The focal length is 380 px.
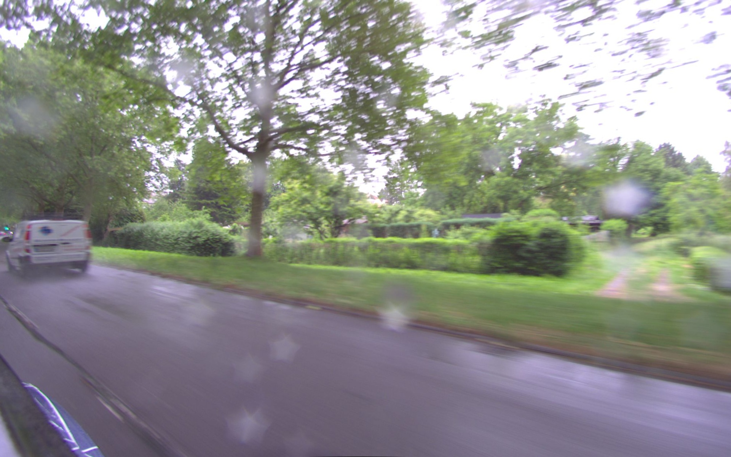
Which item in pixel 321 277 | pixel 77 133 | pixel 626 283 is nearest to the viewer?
pixel 321 277

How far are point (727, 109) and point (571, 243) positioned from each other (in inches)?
322

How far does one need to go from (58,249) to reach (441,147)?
1253 cm

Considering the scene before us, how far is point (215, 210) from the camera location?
63.2 metres

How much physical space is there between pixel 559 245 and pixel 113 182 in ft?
142

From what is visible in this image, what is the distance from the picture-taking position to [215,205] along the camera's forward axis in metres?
64.6

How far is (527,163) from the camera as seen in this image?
4055 centimetres

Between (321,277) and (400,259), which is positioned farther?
(400,259)

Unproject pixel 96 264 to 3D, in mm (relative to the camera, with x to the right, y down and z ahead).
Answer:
(-8403, 1144, 12099)

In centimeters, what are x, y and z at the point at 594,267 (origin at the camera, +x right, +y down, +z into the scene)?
(1218, 202, 1975)

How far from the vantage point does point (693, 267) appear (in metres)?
19.0

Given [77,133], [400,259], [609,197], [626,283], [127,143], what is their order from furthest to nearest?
[609,197] > [127,143] > [77,133] > [400,259] > [626,283]

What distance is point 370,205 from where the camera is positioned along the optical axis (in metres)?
29.5

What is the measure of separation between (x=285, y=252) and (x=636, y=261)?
2163 cm

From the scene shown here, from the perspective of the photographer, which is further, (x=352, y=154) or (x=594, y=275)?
(x=352, y=154)

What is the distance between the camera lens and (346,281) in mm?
8427

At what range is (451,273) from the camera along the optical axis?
1964 cm

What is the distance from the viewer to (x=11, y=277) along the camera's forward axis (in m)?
12.3

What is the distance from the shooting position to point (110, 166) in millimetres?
34350

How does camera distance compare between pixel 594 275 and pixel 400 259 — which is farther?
pixel 400 259

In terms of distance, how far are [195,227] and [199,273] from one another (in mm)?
20082

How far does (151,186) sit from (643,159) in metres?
50.3

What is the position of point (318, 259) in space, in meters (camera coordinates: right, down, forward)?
(-2.88, 2.22, 26.43)
